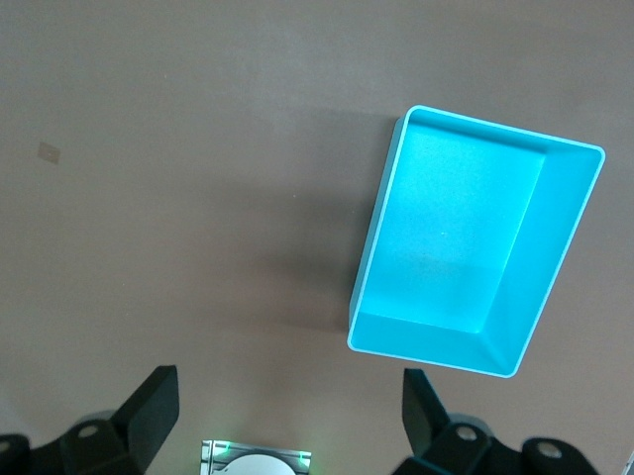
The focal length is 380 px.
Operator: Guess how far the point at (359,359) is from the lens. Measure in metres. Round it.
Robot: 0.63 m
Operator: Distance between the point at (222,125) and the point at (139,403) please
Measure in metres. Round it.
Robot: 0.46 m
Operator: Measure how far the point at (508,459) and the point at (235,39) are from each other. Measure in metres. Round it.
Robot: 0.54 m
Operator: Please report the distance between the lens and the point at (198,310). Measure in metres. Round it.
Robot: 0.61 m
Operator: Is the distance from the camera to the point at (508,459) smaller than the distance from the camera to the point at (222,125)?
Robot: yes
Operator: Is the point at (139,403) set back farther from the camera than the point at (235,39)?
Robot: no
Operator: distance from the point at (458,444) to the point at (198,310)? Measure in metres. Round it.
Robot: 0.56 m
Operator: Less than 0.2 m from the camera: is that where the point at (458,444) is?
Robot: yes
